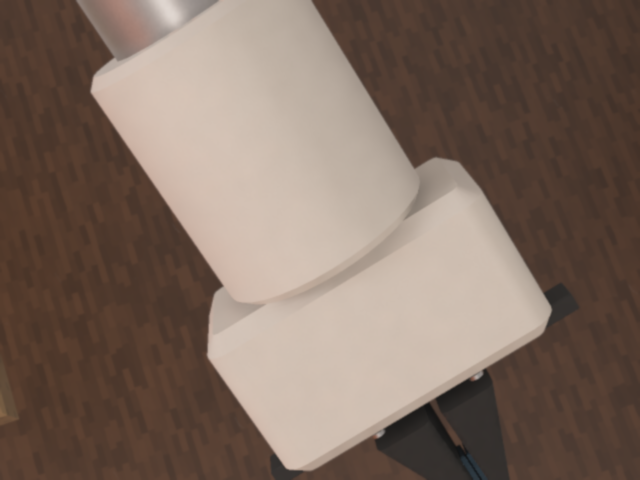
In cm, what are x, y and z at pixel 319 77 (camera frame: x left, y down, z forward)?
(0.0, -4.4, 32.5)

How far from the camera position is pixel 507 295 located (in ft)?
1.128

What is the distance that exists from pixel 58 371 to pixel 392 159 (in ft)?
3.880

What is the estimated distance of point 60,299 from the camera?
147.9 cm

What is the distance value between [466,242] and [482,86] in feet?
4.032

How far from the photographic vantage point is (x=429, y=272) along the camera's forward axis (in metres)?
0.340

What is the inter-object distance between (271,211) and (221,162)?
0.019 m

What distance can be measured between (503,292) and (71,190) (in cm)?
122.5

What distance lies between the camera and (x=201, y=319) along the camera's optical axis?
57.96 inches

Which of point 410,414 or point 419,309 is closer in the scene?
point 419,309

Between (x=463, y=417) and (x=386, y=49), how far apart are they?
1229 millimetres

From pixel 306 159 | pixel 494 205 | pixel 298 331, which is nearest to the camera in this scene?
pixel 306 159

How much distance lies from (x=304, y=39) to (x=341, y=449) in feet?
0.399

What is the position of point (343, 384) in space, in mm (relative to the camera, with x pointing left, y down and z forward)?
(-7, 42, 348)

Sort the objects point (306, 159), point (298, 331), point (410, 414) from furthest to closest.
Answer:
point (410, 414) → point (298, 331) → point (306, 159)

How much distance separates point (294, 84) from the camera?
1.047 ft

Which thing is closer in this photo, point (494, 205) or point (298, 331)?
point (298, 331)

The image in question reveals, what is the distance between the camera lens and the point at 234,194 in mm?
323

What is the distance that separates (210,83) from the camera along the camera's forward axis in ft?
1.025

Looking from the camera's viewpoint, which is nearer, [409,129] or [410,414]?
[410,414]

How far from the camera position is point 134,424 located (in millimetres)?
1444

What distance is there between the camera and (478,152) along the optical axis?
1.520 meters

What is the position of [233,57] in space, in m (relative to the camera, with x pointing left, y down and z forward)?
(0.022, -0.047, 0.312)
